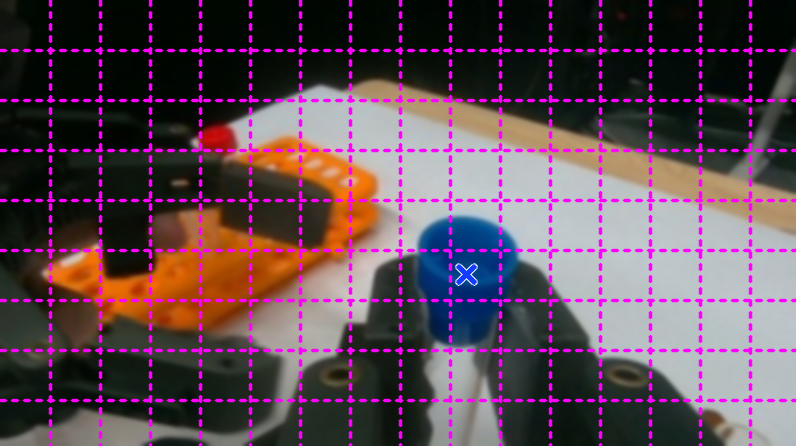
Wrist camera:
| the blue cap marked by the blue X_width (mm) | 13 |
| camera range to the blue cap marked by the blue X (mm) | 74 |
